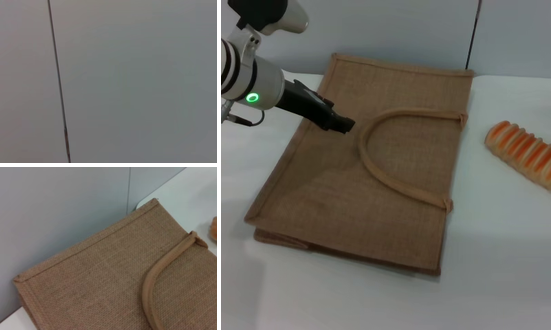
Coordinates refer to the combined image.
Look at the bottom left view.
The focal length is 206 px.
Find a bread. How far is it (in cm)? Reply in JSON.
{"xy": [215, 228], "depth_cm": 34.1}
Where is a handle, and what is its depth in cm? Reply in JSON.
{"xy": [150, 285], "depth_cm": 26.2}
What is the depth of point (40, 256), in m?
0.293
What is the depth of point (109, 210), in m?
0.358
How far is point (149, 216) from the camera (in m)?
0.325
